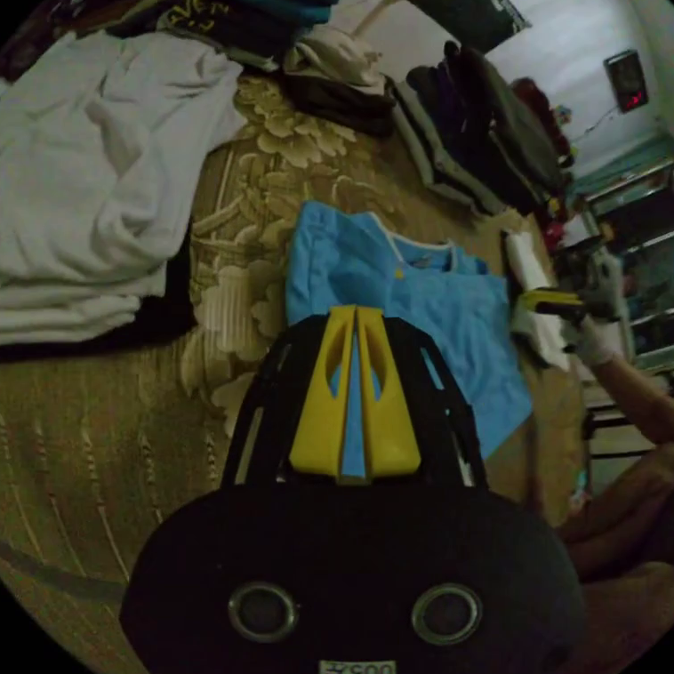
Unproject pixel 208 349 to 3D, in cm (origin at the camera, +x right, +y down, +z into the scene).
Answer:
(-11.4, 1.2, 20.8)

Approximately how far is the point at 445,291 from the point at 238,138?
1.221ft

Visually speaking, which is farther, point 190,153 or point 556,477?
point 556,477

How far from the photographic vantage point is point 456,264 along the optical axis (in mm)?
398

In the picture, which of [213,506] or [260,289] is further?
[260,289]

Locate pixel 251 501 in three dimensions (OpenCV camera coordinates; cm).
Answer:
(-2.1, 3.9, 5.1)

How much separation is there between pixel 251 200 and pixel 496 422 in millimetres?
516

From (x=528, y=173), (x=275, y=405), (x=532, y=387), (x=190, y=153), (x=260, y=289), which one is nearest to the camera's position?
(x=275, y=405)

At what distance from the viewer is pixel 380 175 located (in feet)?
1.213

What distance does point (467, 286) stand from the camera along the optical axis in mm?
389

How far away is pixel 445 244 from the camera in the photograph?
0.416 meters

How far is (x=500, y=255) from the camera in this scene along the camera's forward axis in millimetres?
569

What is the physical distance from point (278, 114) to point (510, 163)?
0.430 m

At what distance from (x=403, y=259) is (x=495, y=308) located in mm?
257

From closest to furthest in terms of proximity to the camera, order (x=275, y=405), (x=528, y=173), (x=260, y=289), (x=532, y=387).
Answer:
(x=275, y=405) → (x=260, y=289) → (x=528, y=173) → (x=532, y=387)

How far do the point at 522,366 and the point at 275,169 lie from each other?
0.648 meters

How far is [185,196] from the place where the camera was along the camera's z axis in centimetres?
14.2

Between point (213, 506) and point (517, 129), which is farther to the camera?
point (517, 129)

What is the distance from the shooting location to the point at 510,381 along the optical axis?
1.425ft

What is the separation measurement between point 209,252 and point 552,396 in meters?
0.947

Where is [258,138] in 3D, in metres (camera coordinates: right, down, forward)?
(-0.114, -0.267, 0.267)

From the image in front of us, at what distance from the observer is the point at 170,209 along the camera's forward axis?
0.130 metres

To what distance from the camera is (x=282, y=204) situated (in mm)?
270
